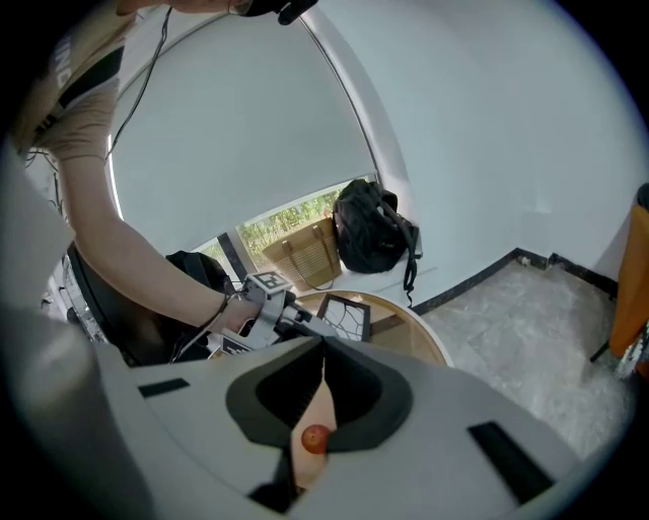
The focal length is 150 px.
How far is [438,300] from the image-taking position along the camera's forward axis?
2.379 ft

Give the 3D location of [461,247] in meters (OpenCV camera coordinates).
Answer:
(0.670, -0.053, 0.612)

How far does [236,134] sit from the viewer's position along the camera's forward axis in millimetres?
549

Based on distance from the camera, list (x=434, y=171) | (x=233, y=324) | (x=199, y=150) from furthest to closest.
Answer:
1. (x=199, y=150)
2. (x=434, y=171)
3. (x=233, y=324)

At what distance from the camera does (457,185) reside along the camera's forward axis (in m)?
0.509

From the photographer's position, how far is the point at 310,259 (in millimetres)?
628

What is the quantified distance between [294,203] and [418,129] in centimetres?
64.9

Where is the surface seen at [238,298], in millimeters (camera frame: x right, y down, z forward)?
(-152, 70, 240)

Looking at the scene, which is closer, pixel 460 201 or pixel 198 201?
pixel 460 201

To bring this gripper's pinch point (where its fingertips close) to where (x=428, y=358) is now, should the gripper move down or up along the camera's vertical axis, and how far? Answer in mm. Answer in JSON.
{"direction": "down", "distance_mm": 121}

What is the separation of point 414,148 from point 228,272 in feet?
3.611

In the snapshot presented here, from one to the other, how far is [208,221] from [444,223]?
1137 millimetres

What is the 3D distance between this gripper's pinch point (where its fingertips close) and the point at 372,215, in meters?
0.387

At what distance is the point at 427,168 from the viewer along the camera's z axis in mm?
481

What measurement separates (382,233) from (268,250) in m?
0.460

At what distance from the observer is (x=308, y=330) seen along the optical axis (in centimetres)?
23.3

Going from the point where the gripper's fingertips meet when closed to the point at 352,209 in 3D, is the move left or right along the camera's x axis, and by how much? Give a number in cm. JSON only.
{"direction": "right", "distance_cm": 8.7}

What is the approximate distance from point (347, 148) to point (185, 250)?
103.6cm

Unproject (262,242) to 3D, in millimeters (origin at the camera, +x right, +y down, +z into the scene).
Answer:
(-394, -96, 892)

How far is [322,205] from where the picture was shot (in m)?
0.859

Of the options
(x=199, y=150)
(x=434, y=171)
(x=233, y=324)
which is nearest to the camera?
(x=233, y=324)

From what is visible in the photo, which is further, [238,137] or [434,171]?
[238,137]

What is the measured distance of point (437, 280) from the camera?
666 millimetres

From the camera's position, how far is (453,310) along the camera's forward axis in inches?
26.59

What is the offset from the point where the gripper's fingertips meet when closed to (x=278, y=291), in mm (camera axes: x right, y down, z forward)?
(-73, 3, 137)

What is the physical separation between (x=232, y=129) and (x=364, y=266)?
34.69 inches

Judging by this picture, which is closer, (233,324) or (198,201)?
(233,324)
